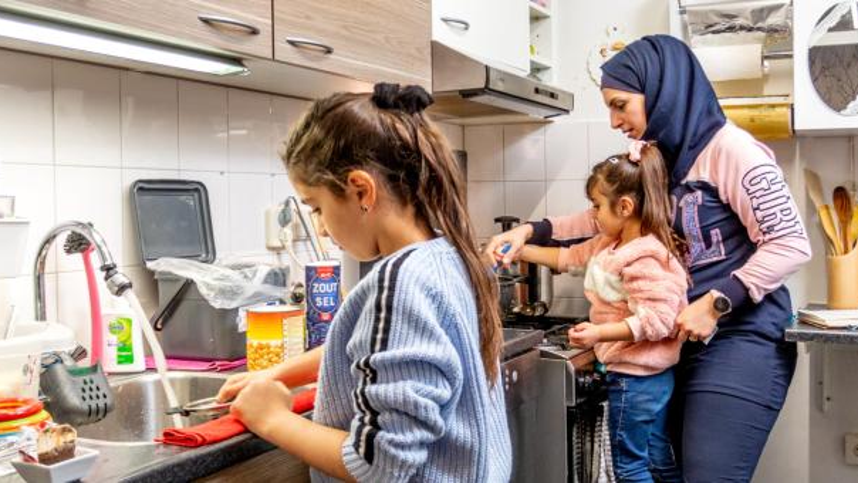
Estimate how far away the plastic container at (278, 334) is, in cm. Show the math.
Edges: (271, 305), (271, 367)
Physical size ≈ 9.7 cm
Apparent size = 367 - 305 = 62 px
Focal length ≈ 950 px
Distance = focal length · physical size / apparent size = 950 · 9.7 / 62 = 148.6 cm
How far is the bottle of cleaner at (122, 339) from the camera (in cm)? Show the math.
Edges: (123, 298), (125, 373)
Physical size ≈ 12.3 cm
Apparent size = √((125 - 123)² + (373 - 298)²) = 75 px
Distance = focal length · physical size / apparent size = 950 · 12.3 / 75 = 155.8 cm
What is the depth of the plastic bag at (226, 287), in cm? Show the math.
Edges: (147, 267), (281, 270)
Physical size ≈ 23.4 cm
Apparent size = √((281 - 147)² + (270 - 267)²) = 134 px
Distance = focal length · physical size / apparent size = 950 · 23.4 / 134 = 165.9 cm
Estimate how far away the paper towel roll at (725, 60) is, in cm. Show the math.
Edges: (700, 64), (763, 60)
Physical size ≈ 16.4 cm
Apparent size = √((763 - 700)² + (64 - 60)²) = 63 px
Distance = focal length · physical size / apparent size = 950 · 16.4 / 63 = 247.3 cm
